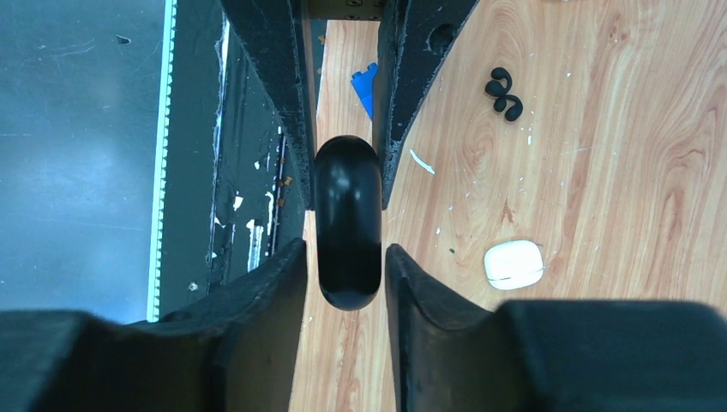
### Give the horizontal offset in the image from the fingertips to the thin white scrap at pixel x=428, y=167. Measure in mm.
73 mm right.

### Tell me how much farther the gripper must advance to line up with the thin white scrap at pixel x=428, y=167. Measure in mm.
Approx. 182 mm.

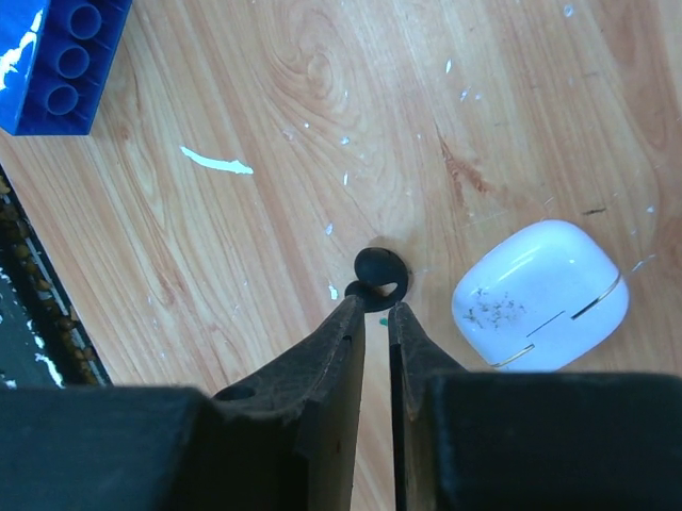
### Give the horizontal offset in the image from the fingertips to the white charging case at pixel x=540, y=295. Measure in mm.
52 mm right.

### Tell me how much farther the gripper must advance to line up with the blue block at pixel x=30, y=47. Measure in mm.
Approx. 73 mm.

